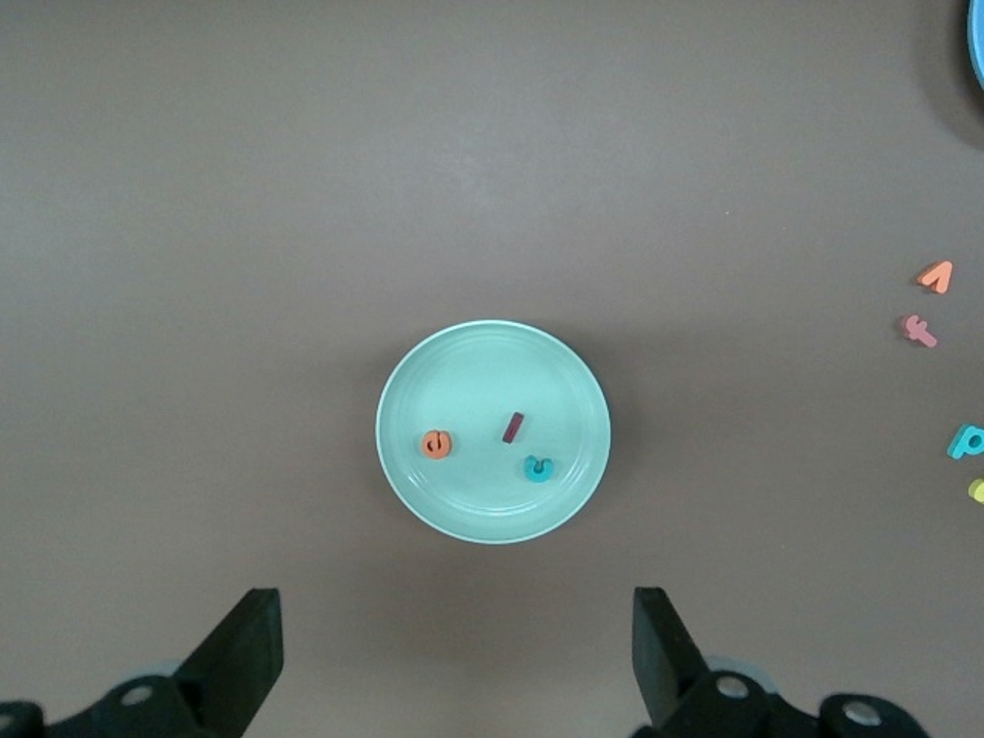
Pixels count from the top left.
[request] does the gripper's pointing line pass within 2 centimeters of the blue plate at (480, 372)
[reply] no
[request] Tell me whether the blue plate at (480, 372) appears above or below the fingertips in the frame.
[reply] above
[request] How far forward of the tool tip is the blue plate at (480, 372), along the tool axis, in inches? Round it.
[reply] 14 inches
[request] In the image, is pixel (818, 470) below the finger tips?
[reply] no
